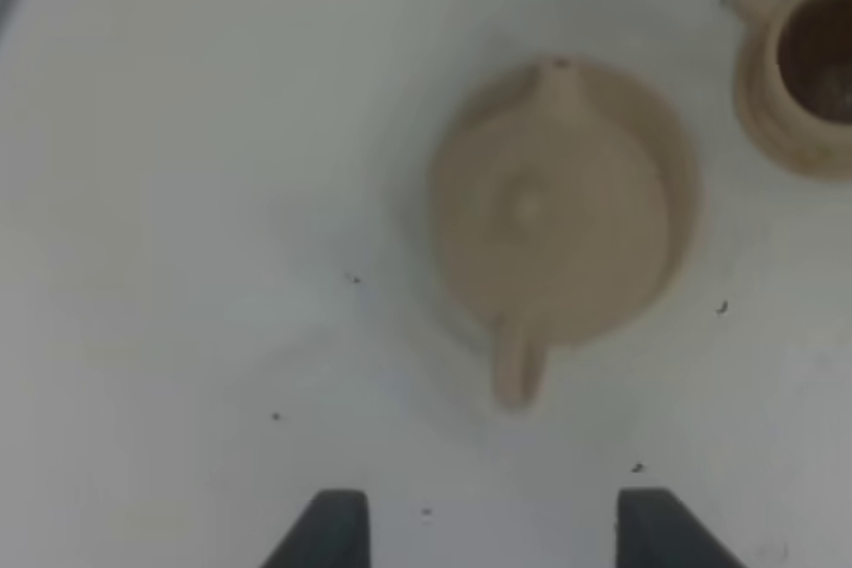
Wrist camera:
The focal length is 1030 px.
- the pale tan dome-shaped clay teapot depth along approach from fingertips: 9.4 inches
